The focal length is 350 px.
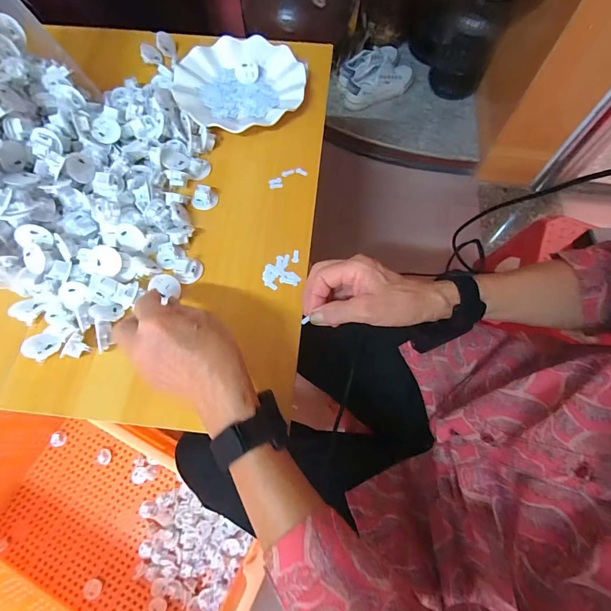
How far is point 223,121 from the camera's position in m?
0.491

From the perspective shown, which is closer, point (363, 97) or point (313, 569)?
point (313, 569)

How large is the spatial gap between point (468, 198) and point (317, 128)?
2.474 feet

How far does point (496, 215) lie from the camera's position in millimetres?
1046

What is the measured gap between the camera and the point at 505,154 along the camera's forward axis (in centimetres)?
99.0

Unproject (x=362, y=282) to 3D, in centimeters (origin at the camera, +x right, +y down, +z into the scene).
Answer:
(5.5, -2.2, 34.2)

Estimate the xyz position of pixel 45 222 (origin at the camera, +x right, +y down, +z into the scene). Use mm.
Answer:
(-288, -92, 392)

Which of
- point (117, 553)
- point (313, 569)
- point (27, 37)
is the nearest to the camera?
point (313, 569)

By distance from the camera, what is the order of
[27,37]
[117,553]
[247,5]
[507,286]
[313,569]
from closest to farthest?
[313,569]
[507,286]
[27,37]
[117,553]
[247,5]

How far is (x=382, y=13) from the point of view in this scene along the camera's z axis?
3.669 ft

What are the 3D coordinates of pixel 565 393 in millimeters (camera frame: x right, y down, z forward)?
(230, 78, 314)

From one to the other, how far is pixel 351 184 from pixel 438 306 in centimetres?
81.6

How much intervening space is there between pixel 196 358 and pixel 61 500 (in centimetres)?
76.6

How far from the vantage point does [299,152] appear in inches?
19.15

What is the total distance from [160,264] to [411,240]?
78.4 cm

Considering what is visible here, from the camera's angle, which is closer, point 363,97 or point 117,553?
point 117,553

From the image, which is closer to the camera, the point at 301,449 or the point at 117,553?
the point at 301,449

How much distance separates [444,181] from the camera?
3.611ft

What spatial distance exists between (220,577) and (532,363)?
27.67 inches

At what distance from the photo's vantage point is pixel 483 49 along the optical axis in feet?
3.332

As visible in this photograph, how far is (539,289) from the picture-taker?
351mm

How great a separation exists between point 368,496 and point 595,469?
21.3 centimetres

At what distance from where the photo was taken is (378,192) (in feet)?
3.525
